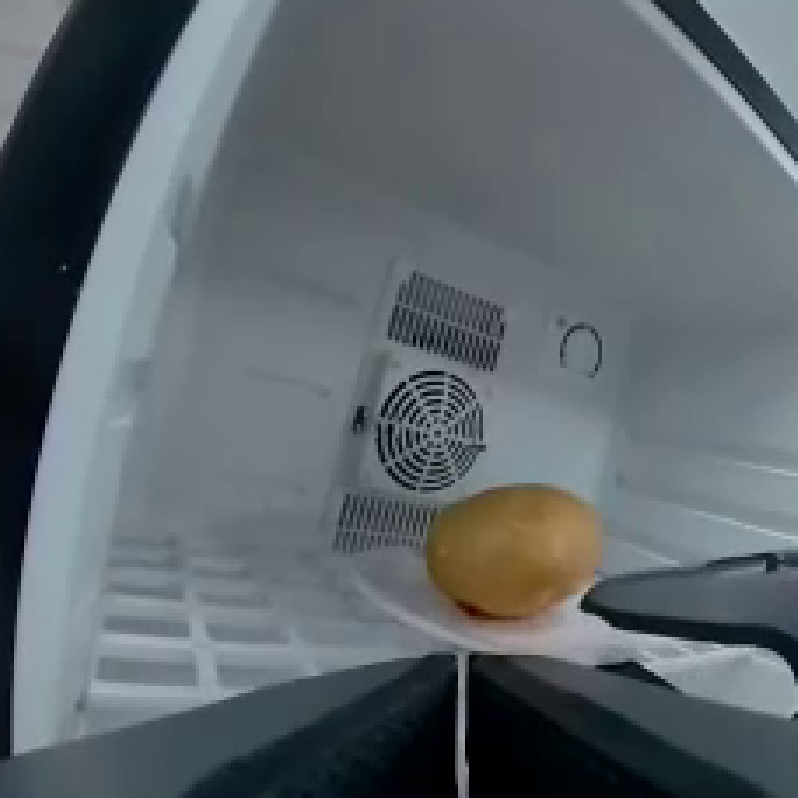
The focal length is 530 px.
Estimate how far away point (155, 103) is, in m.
0.08
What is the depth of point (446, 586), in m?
0.24
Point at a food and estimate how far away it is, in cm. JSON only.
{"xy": [512, 551], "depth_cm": 22.5}
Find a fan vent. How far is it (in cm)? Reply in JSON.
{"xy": [442, 320], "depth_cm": 35.4}
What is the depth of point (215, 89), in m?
0.09
